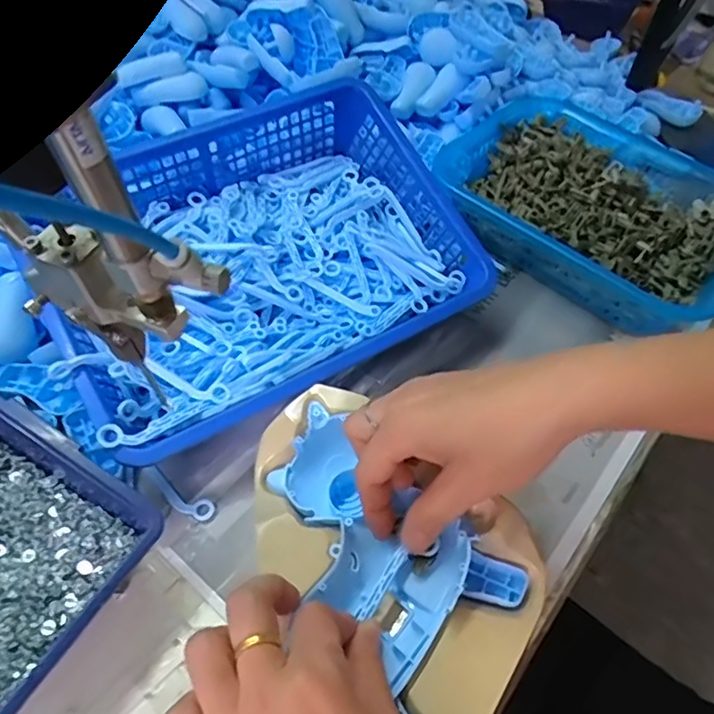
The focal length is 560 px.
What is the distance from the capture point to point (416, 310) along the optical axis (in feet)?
1.373

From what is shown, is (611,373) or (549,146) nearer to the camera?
(611,373)

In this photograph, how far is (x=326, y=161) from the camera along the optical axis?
0.483 m

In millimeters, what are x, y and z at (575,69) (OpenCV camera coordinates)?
(251, -330, 647)

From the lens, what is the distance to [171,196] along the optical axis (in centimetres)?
44.1

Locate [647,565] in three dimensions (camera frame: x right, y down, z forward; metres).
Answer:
(0.527, 0.378, 1.022)

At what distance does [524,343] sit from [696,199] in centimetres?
21.2

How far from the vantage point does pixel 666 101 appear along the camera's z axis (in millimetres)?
631

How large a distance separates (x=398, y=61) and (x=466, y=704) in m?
0.571

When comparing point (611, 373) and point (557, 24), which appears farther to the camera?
point (557, 24)

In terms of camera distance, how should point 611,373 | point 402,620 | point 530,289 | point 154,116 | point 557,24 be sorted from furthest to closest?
point 557,24 → point 154,116 → point 530,289 → point 402,620 → point 611,373

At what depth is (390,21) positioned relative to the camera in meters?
0.607

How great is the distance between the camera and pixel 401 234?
0.457 meters

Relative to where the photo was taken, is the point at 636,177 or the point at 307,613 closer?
the point at 307,613

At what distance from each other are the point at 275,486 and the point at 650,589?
3.083 feet

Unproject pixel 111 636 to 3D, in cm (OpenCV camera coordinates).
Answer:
(-13.7, 15.6, 31.4)

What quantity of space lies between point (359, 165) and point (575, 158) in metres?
0.206

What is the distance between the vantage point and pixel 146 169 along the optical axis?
16.28 inches

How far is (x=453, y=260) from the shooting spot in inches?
17.23

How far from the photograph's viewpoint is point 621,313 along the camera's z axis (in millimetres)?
442

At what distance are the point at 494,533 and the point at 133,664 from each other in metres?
0.210

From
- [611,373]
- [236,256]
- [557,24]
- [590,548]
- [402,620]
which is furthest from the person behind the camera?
[557,24]

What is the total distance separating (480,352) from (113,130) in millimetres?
368
